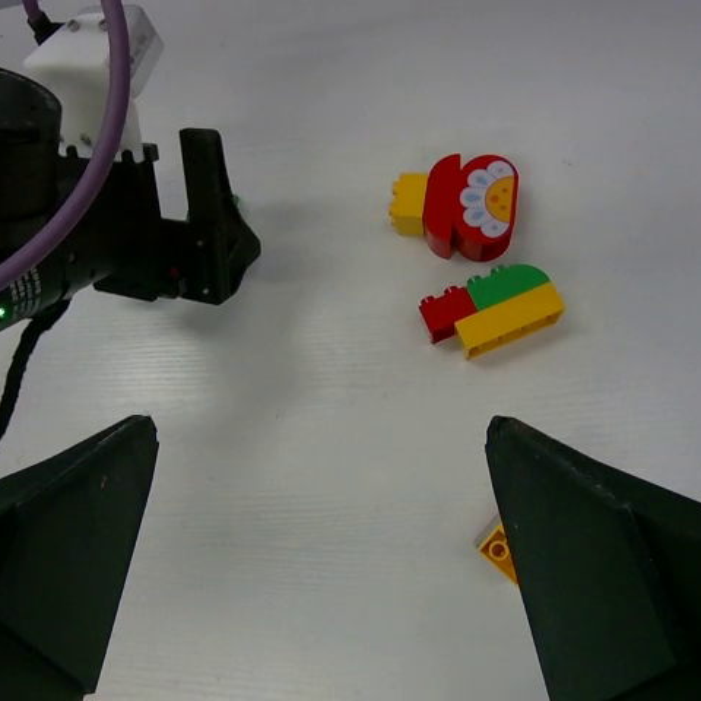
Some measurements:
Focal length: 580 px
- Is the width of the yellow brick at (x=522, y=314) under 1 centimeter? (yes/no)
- No
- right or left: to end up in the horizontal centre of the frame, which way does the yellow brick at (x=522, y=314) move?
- Left
